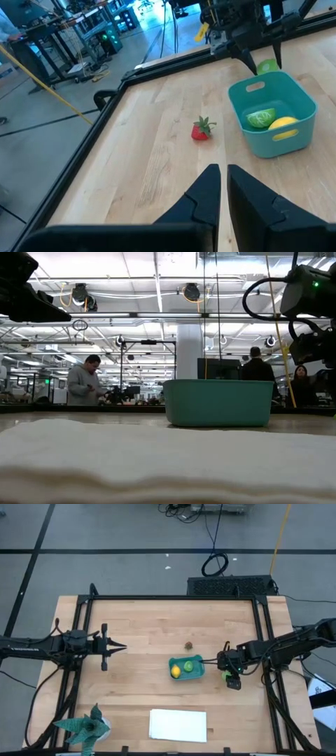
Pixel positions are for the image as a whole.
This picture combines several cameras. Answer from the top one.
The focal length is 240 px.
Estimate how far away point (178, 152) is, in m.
0.42
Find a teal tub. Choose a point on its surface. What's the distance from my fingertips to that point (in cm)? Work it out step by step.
Where the fingertips would meet: at (224, 177), depth ≈ 11.0 cm
Teal tub: at (261, 144), depth ≈ 31.9 cm
Ahead = object depth − fingertip depth = 31.9 − 11.0 = 20.9 cm
Right of the fingertips ≈ 6.8 cm
Down from the fingertips ≈ -0.7 cm
Total distance = √(ahead² + right² + down²) = √(20.9² + 6.8² + (-0.7)²) = 22.0 cm
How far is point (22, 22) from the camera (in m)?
3.31
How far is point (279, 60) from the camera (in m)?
0.49
